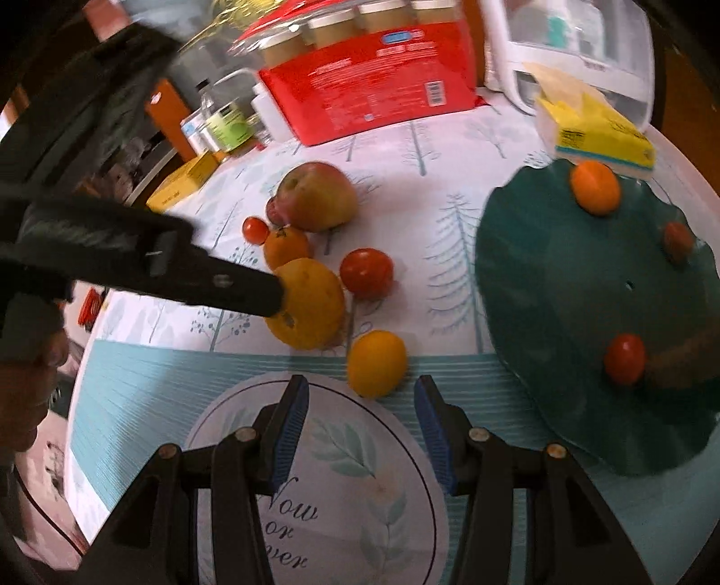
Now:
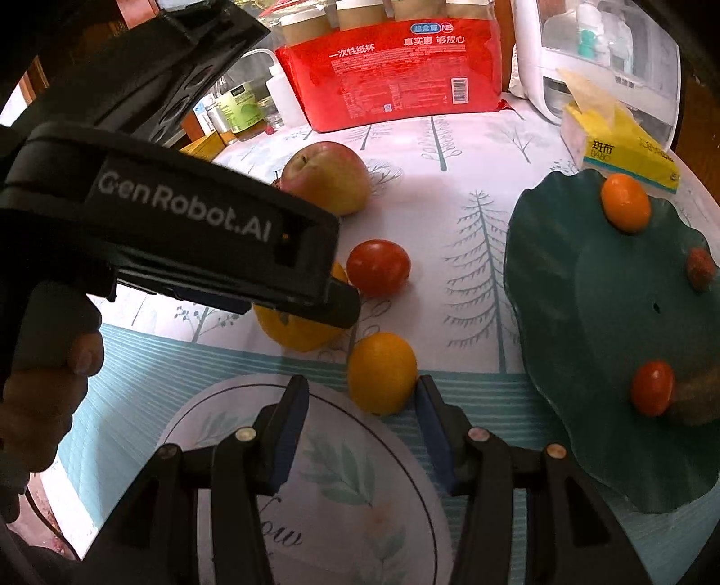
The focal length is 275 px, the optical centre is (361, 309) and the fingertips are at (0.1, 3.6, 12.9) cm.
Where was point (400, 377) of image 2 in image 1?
[392, 365]
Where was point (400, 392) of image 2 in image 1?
[393, 378]
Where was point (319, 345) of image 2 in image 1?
[320, 343]
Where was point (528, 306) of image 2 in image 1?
[495, 294]
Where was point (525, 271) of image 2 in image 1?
[495, 264]
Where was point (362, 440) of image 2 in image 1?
[363, 421]
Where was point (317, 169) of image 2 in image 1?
[306, 190]
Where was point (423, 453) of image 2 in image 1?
[416, 428]
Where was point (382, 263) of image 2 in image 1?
[370, 268]
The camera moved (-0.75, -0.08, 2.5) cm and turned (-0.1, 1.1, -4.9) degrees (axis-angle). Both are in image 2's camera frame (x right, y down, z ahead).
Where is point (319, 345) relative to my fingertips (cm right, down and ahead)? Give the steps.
Same point in image 1: (320, 343)
Lens distortion: small
Corrected for the turn = (320, 343) rotated by (0.1, -1.1, 4.9) degrees = (312, 339)
Shift in x = 312 − 319 = -7 px, too small to triangulate
Depth ≈ 14.2 cm
Right of the camera = (x − centre x) × depth / focal length = (319 − 361) × 14.2 / 275 = -2.2 cm
Down from the camera = (y − centre y) × depth / focal length = (345 − 309) × 14.2 / 275 = 1.9 cm
From the fingertips = (right, down, depth) − fingertips = (-2.2, 1.9, 14.2) − (0.1, 3.6, 12.9) = (-2.3, -1.7, 1.3) cm
Between the fingers? no
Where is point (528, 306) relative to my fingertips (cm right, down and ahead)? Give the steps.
Same point in image 1: (495, 294)
Lens distortion: too large to triangulate
Depth ≈ 11.0 cm
Right of the camera ≈ 7.7 cm
Down from the camera ≈ -0.2 cm
From the fingertips = (right, down, depth) − fingertips = (7.7, -0.2, 11.0) − (0.1, 3.6, 12.9) = (7.6, -3.8, -1.9) cm
Between the fingers? no
